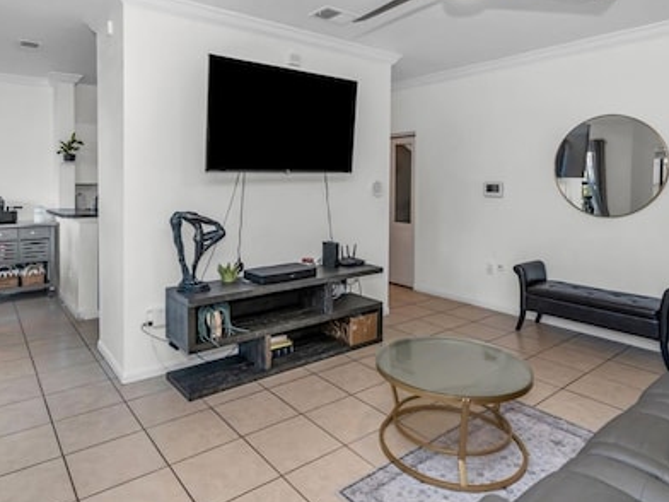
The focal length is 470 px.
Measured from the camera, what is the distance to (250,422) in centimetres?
284

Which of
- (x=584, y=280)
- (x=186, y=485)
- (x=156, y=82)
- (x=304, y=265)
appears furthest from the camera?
(x=584, y=280)

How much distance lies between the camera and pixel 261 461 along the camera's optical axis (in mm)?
2445

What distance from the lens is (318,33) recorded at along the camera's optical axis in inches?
158

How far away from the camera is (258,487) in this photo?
2243 mm

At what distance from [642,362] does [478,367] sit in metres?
2.17

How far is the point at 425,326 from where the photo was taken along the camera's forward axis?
15.5ft

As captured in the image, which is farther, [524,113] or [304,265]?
[524,113]

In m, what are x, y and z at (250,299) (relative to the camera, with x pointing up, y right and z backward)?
(-0.39, -0.69, -3.80)

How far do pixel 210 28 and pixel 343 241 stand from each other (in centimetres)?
222

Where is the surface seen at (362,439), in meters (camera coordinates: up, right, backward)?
(-1.05, 0.15, -2.66)

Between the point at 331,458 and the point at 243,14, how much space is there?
316cm

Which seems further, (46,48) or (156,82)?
(46,48)

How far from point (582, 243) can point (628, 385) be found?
1543 millimetres

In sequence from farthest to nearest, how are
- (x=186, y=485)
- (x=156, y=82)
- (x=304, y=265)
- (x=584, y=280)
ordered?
(x=584, y=280)
(x=304, y=265)
(x=156, y=82)
(x=186, y=485)

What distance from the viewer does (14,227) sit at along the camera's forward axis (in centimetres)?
522

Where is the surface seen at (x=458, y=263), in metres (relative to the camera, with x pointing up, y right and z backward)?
(-0.15, 1.48, -5.69)

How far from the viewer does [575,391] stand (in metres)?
3.33

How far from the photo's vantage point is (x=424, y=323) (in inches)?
190

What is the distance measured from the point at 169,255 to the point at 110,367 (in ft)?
3.25

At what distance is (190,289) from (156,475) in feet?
4.18

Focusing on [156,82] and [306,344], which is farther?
[306,344]

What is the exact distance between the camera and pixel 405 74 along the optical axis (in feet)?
18.1
